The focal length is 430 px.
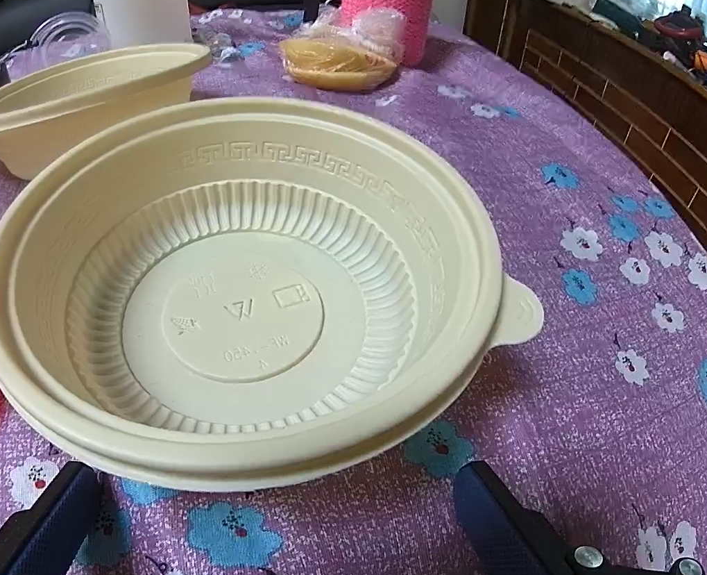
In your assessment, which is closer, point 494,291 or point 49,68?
point 494,291

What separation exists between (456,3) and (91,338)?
5.674ft

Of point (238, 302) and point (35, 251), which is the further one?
point (238, 302)

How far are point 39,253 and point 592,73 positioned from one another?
1.08 meters

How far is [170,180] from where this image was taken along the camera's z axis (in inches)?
5.94

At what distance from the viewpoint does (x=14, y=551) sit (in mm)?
49

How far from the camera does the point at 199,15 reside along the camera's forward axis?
429mm

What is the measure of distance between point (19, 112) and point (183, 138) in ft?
0.26

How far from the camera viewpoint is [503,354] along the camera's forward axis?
0.15 metres

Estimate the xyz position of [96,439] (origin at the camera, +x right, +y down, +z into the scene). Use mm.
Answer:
(-47, 28, 65)

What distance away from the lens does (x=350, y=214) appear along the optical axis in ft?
0.53

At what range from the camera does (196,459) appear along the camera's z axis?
0.213 ft

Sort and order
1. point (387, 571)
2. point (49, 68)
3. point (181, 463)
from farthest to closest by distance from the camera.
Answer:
point (49, 68) → point (387, 571) → point (181, 463)

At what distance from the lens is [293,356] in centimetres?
13.2

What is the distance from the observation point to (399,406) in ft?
0.26

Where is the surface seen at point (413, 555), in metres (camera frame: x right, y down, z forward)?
(0.018, 0.068, 0.095)

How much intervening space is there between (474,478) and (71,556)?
0.10 metres

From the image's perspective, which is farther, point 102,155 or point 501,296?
point 102,155

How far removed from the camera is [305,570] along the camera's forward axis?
3.49 inches

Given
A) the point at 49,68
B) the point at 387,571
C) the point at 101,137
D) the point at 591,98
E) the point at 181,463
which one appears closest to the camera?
the point at 181,463

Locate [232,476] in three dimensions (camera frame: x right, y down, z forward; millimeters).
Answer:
(-21, 33, 67)

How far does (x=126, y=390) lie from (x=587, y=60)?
3.613 feet

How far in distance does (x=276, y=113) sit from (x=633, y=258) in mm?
199
